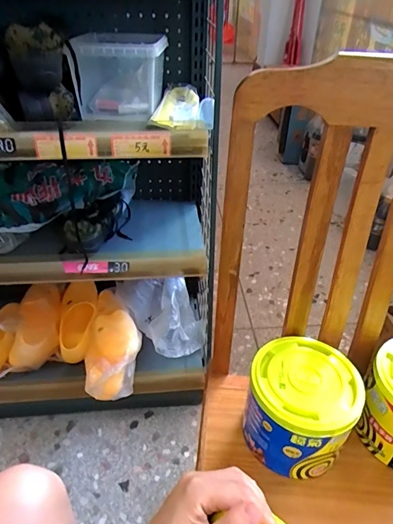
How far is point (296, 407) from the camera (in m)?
0.453
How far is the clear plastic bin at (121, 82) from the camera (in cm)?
75.1
